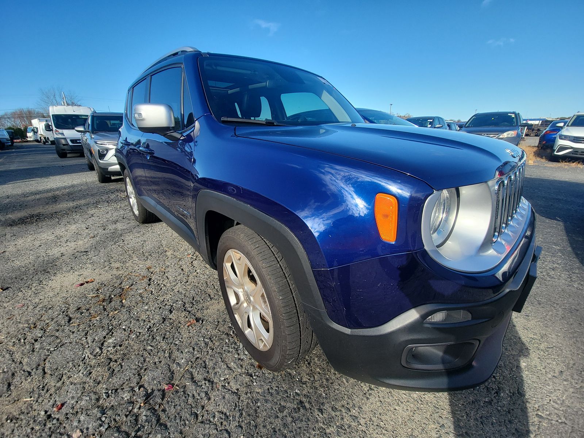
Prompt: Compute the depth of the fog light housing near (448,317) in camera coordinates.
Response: The depth is 1.16 metres.

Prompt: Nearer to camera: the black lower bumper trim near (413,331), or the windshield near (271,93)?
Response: The nearer one is the black lower bumper trim.

